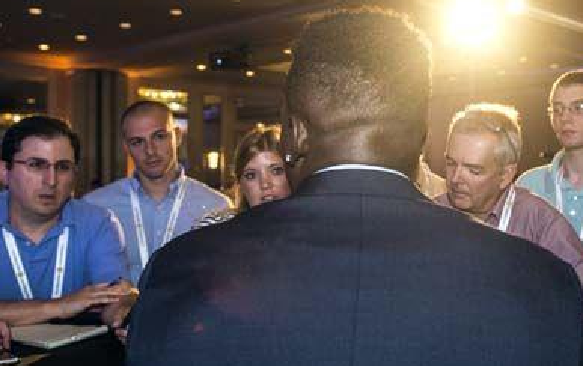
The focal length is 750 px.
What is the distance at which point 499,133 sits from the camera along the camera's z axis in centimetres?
254

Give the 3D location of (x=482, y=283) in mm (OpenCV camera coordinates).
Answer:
(238, 126, 918)

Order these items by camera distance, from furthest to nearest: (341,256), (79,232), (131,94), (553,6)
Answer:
(131,94) → (553,6) → (79,232) → (341,256)

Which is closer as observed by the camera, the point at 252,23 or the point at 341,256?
the point at 341,256

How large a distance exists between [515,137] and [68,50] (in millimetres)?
12804

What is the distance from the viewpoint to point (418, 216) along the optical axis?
0.98 m

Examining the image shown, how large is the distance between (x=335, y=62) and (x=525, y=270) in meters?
0.40

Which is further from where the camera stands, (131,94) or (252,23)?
(131,94)

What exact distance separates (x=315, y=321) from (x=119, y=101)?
15376 mm

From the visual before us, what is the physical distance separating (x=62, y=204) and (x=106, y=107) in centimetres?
1320

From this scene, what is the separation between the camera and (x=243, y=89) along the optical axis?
744 inches

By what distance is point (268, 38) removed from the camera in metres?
12.4

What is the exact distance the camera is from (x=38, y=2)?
10.7 m

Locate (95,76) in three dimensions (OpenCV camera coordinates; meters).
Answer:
(-3.95, -2.17, 15.58)

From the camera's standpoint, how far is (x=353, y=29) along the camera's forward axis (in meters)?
1.10

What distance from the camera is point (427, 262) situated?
0.93 meters

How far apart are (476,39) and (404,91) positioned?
1187cm

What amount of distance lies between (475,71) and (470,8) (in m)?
6.45

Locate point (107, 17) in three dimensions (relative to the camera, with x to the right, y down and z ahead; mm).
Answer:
(-2754, -2501, 11549)

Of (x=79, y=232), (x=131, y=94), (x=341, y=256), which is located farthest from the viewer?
(x=131, y=94)

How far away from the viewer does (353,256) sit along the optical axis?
928 millimetres

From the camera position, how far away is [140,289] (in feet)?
3.40

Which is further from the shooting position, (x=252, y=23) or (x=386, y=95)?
(x=252, y=23)
